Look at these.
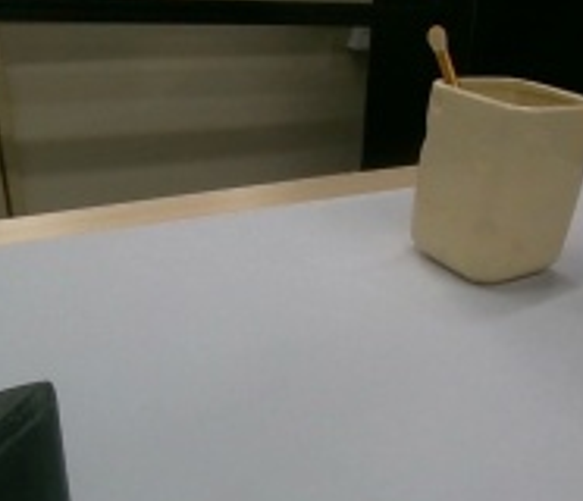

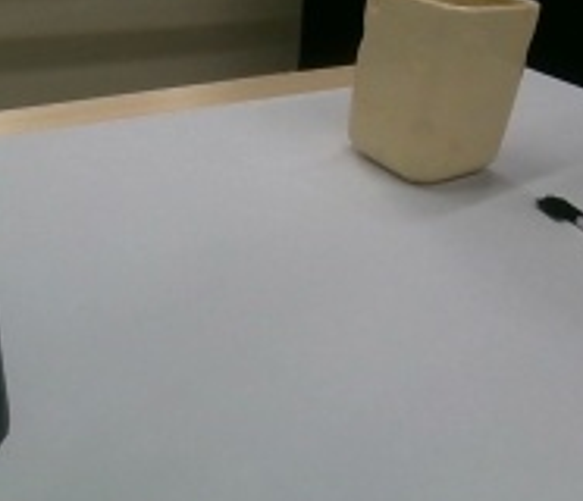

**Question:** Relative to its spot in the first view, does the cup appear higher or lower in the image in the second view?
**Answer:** higher

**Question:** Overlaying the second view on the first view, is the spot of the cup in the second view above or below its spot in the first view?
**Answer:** above

